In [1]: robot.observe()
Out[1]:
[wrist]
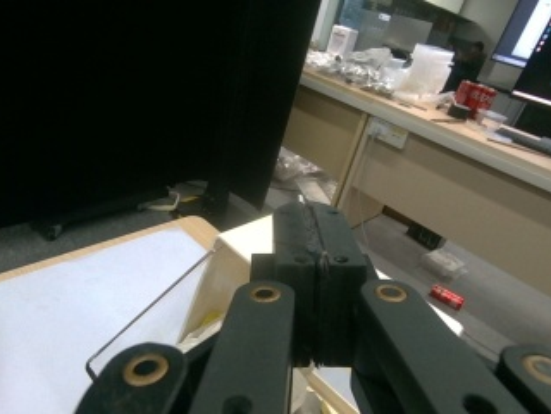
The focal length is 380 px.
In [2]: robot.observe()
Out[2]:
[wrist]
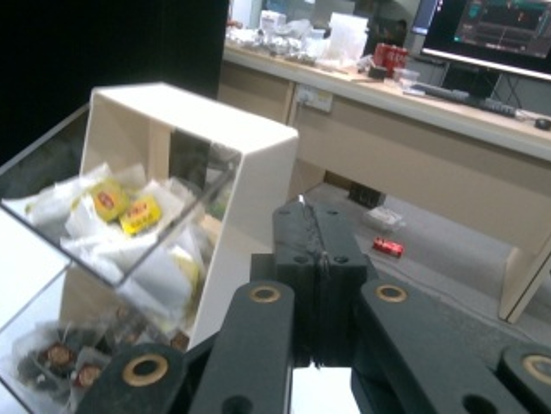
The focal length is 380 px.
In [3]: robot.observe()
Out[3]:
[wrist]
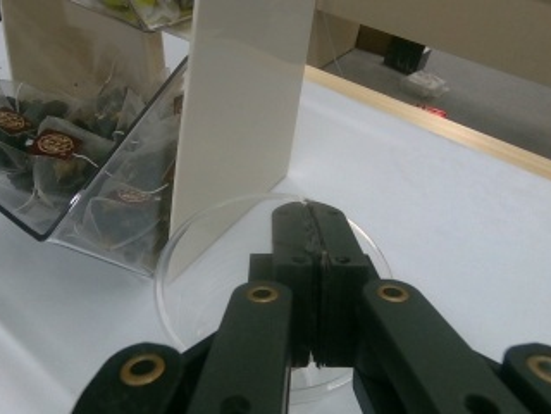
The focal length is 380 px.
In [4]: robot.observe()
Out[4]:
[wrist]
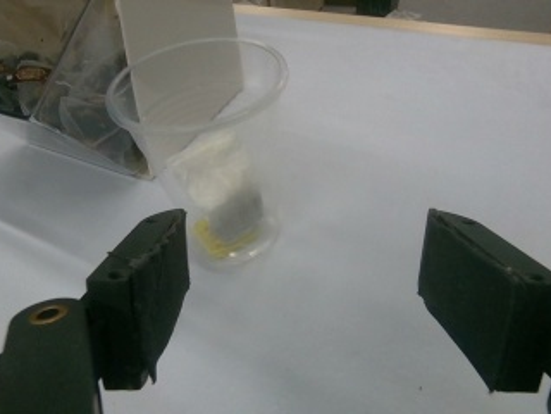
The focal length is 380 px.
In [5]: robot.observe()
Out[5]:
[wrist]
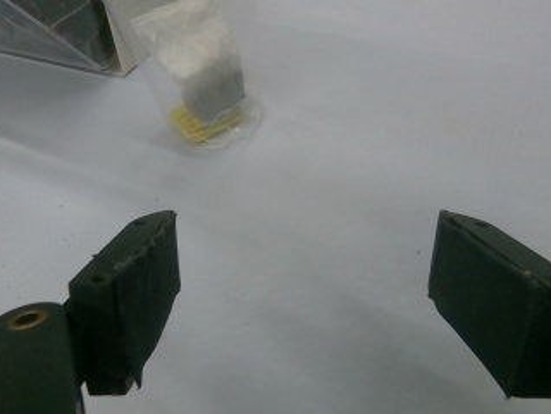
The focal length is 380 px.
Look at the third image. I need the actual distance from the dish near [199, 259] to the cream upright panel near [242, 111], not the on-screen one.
0.3 feet
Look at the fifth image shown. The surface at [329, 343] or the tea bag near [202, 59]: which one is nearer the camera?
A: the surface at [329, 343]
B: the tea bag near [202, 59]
A
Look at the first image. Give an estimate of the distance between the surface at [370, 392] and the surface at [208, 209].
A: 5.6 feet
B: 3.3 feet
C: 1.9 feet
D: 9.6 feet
A
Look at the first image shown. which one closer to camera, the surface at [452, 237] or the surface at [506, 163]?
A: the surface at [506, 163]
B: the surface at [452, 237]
A
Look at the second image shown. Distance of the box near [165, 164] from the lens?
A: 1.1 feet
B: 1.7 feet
A
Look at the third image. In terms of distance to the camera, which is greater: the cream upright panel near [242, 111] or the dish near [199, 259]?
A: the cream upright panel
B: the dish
B
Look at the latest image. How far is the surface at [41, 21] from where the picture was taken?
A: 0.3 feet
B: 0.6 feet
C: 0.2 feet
B
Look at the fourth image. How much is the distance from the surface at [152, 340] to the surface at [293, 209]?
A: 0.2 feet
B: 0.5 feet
B
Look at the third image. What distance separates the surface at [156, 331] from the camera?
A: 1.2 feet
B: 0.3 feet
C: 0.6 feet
C
